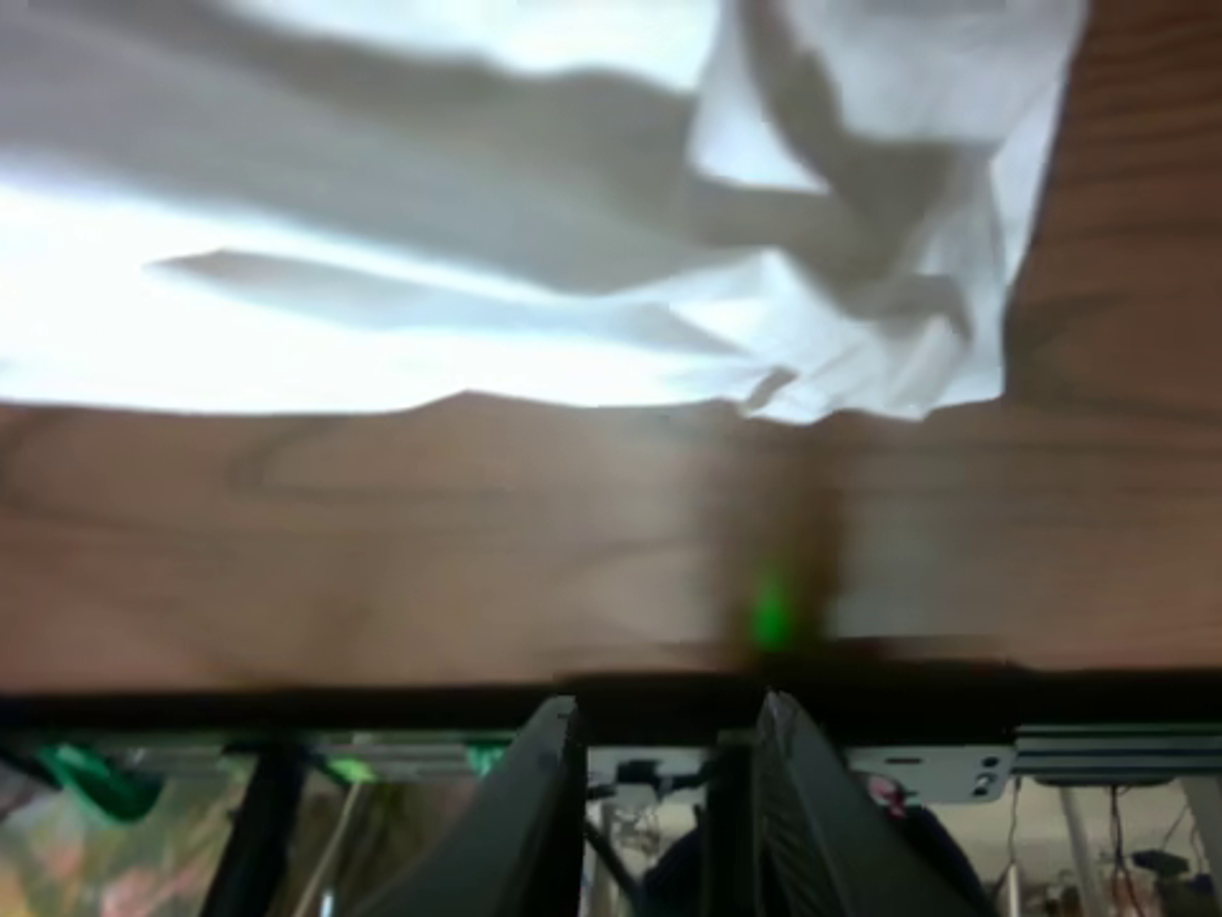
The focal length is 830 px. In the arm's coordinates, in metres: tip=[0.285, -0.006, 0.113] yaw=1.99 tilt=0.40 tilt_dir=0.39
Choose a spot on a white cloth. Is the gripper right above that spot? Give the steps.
White cloth: at (230, 284)
Spot straight below the gripper: (681, 187)
Offset right in the picture ≈ -0.105 m
Offset up in the picture ≈ -0.020 m
Picture right, in the arm's axes = (cos(yaw), sin(yaw)) = (cos(1.99), sin(1.99)) = (-0.407, 0.913)
Picture up, in the arm's axes = (-sin(yaw), cos(yaw)) = (-0.913, -0.407)
Move = offset right × picture right + offset up × picture up = -0.105 × (-0.407, 0.913) + (-0.020) × (-0.913, -0.407) = (0.061, -0.088) m
Goal = tip + move = (0.285, -0.006) + (0.061, -0.088) = (0.346, -0.094) m
Distance to move = √(0.061² + (-0.088)²) = 0.107 m
Lined up (within 0.02 m)? 0.107 ≥ 0.02, so no
